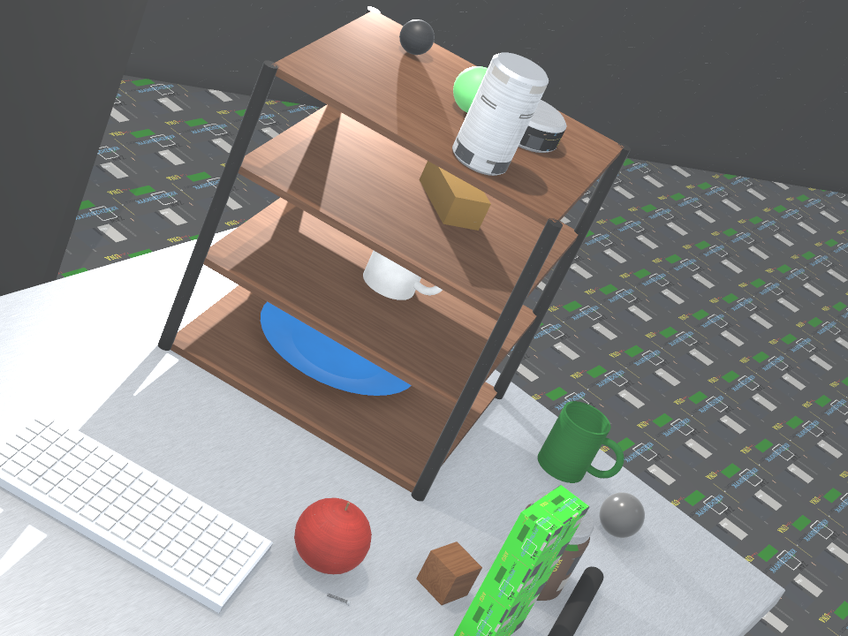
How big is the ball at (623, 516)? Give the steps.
Real size: about 5.5 cm
Endpoints: (612, 494), (632, 535)
Apparent size = sqrt((632 - 612)^2 + (535 - 494)^2) = 46 px
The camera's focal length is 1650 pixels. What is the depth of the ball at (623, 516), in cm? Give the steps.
Depth = focal length * real size / apparent size = 1650 * 5.5 / 46 = 197.3 cm
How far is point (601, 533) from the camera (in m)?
2.067
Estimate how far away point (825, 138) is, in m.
5.749
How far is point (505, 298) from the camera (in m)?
1.886
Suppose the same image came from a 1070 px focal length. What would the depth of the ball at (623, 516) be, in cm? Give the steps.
Depth = focal length * real size / apparent size = 1070 * 5.5 / 46 = 127.9 cm
